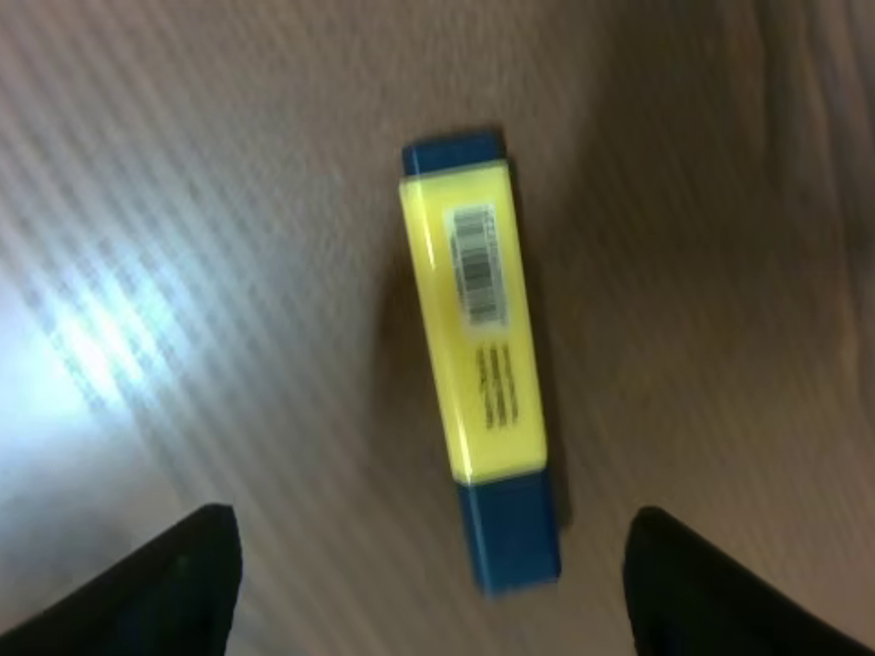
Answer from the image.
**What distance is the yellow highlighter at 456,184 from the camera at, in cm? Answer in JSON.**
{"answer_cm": 13.2}

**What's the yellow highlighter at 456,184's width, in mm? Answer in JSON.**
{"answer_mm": 24}

